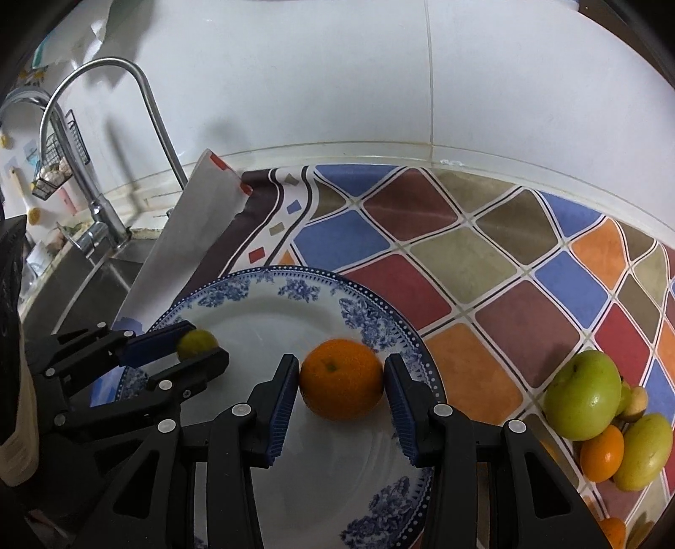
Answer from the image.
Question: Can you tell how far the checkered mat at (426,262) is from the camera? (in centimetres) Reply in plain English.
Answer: The checkered mat at (426,262) has a depth from the camera of 19.2 centimetres.

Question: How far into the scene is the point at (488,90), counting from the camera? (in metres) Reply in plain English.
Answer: The point at (488,90) has a depth from the camera of 0.144 metres.

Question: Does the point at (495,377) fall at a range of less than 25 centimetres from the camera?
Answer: yes

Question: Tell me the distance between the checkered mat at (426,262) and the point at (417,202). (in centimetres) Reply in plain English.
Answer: The actual distance between the checkered mat at (426,262) and the point at (417,202) is close to 6.6 centimetres.

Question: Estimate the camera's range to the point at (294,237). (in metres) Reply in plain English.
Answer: Measured from the camera, the point at (294,237) is 0.230 metres away.

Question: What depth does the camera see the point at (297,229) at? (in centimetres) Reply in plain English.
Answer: The camera sees the point at (297,229) at a depth of 23.8 centimetres.

